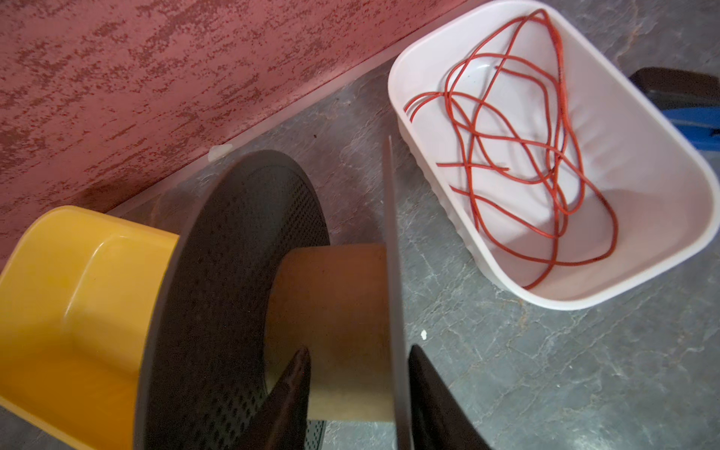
How much space is there between your fingertips and the white tub seen at (642, 175) in inches?
10.8 in away.
